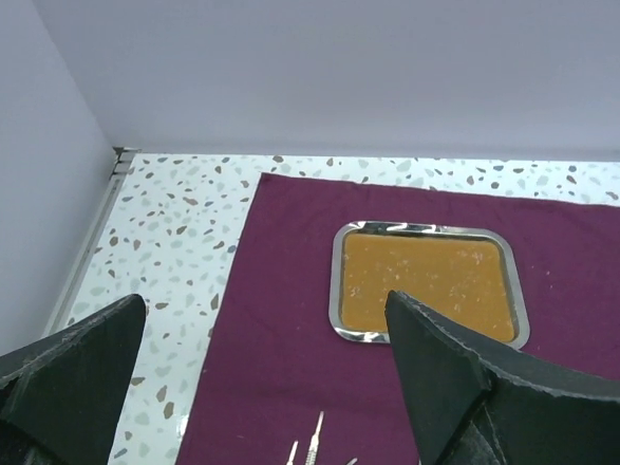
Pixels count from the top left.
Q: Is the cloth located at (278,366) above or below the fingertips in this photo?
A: below
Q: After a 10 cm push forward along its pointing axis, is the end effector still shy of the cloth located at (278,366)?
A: yes
